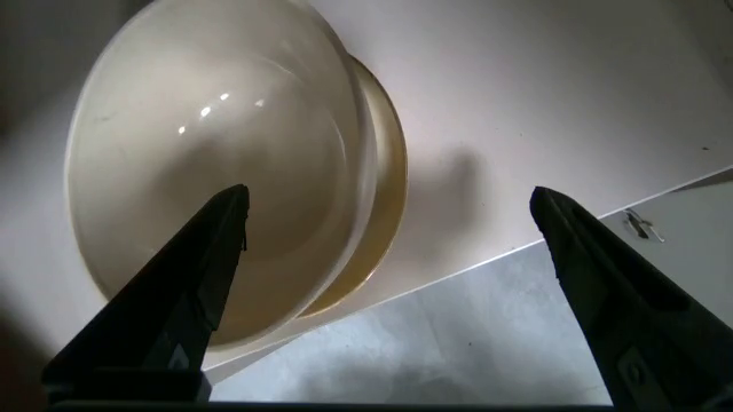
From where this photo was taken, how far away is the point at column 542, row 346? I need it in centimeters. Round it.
about 54 cm

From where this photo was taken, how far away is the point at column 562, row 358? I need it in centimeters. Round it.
about 53 cm

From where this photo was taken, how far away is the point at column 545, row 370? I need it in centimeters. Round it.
about 54 cm

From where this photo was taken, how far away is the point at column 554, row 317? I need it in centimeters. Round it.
about 54 cm

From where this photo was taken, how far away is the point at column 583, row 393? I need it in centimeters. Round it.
about 52 cm

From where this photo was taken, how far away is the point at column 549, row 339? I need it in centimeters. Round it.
about 54 cm

